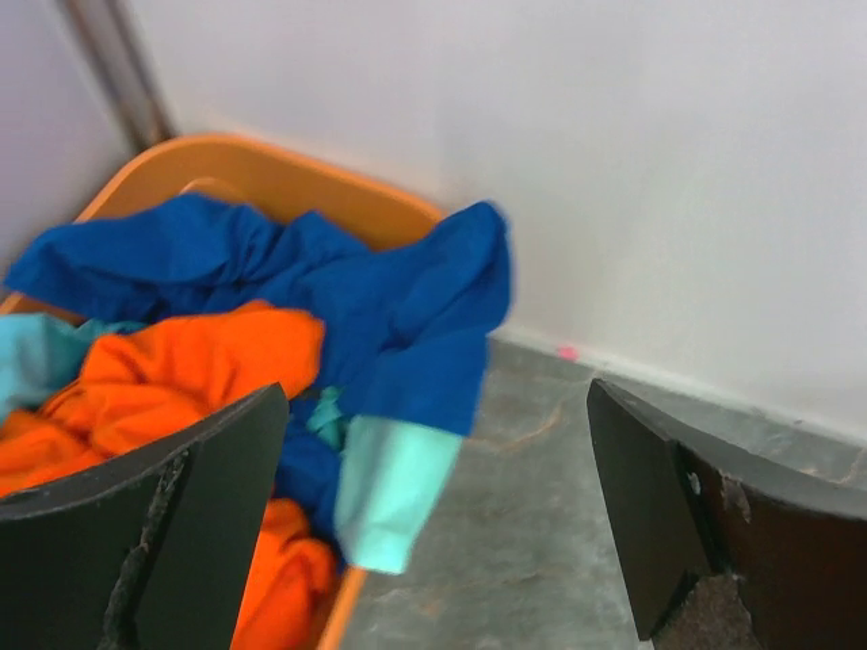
<question>From this vantage point, how far off is the cloth located at <44, 348>?</question>
<answer>~353 mm</answer>
<question>distance left right from fingers to the cloth located at <44, 348>?</question>
<answer>left by 265 mm</answer>
